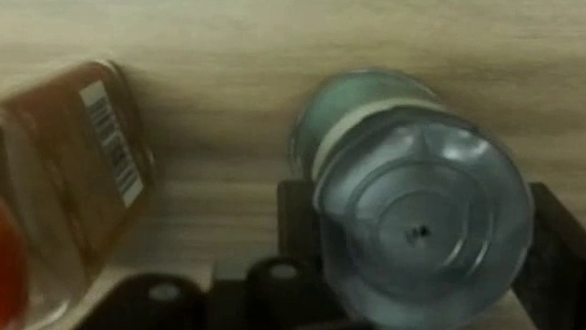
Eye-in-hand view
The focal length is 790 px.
> Estimate the depth separation of the spot at pixel (234, 184) relative to the spot at pixel (531, 272). Give it in cm.
6.1 cm.
> How far does the camera sit from the grey-lidded bottle at (424, 237) (cm)?
15.1 cm.
> Which one's further back, the spot at pixel (139, 127) or the spot at pixel (401, 198)?
The spot at pixel (139, 127).
> Nearer to camera: the spot at pixel (140, 29), or the spot at pixel (481, 181)?
The spot at pixel (481, 181).
> What distance is the spot at pixel (390, 186) from the camera at (cm)?
14.8 cm.
> Distance from the spot at pixel (390, 186) to the grey-lidded bottle at (424, 237) (cm)?
1.2 cm.
> Please determine how far apart the spot at pixel (401, 198) and the spot at pixel (140, 29) are. Give it in cm.
9.9 cm.
> Could you work out the distance between the spot at pixel (481, 181) and the spot at pixel (139, 127) (cm)?
10.2 cm.
